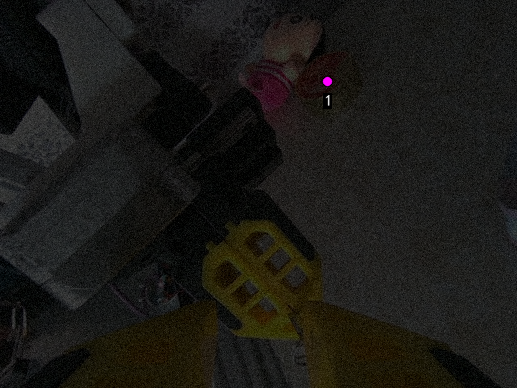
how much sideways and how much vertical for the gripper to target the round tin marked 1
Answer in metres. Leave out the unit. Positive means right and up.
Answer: 0.102, 0.024
